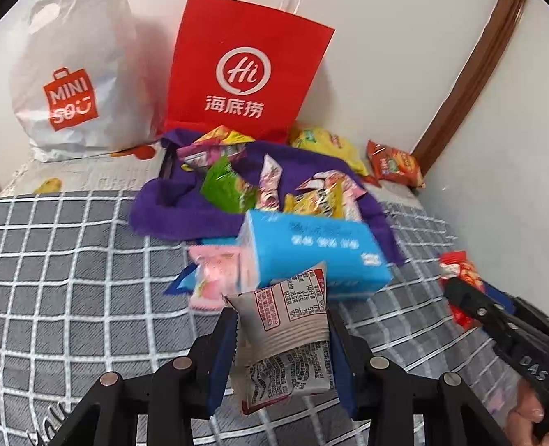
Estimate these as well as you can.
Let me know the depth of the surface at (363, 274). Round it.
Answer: It's about 24 cm away.
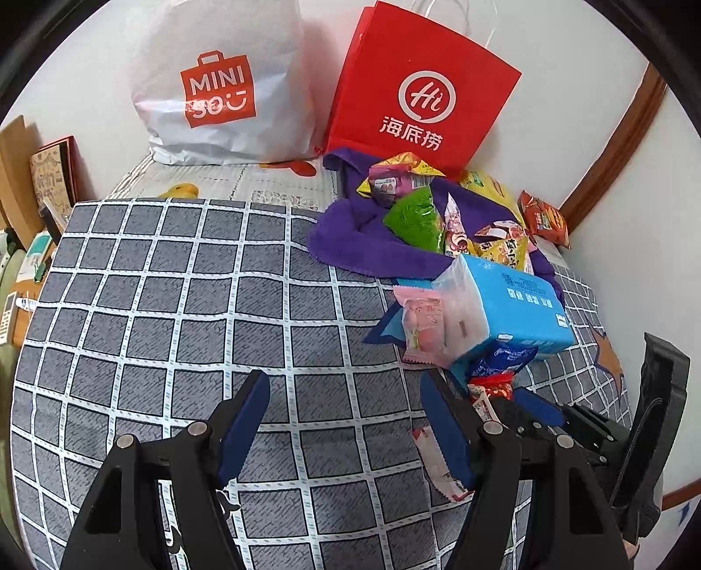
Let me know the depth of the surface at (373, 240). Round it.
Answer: It's about 23 cm away.
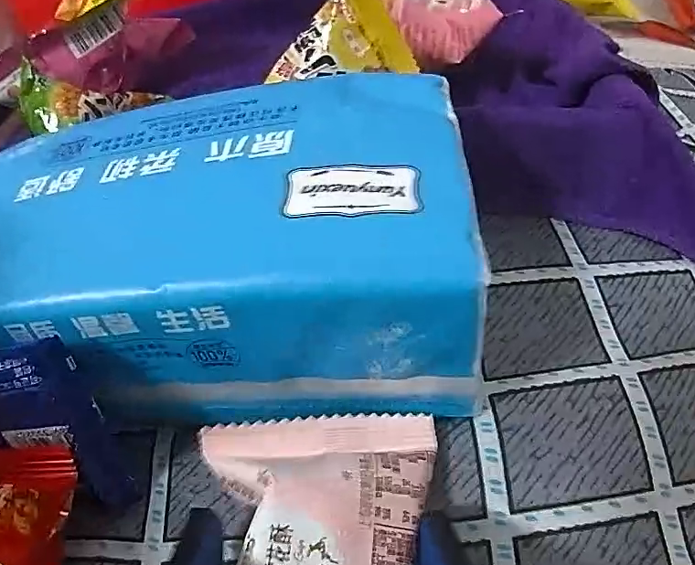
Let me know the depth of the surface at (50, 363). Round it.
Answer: It's about 11 cm away.
